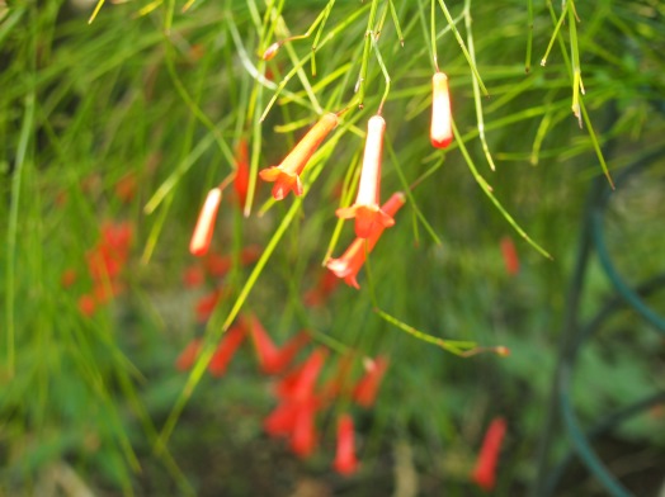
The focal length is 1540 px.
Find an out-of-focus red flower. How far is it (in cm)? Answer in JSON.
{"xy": [362, 246], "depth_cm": 36.1}
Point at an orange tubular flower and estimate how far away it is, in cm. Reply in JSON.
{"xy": [369, 185], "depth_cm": 32.9}
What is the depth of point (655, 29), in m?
0.413
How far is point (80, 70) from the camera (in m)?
0.498
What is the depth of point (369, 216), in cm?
33.4
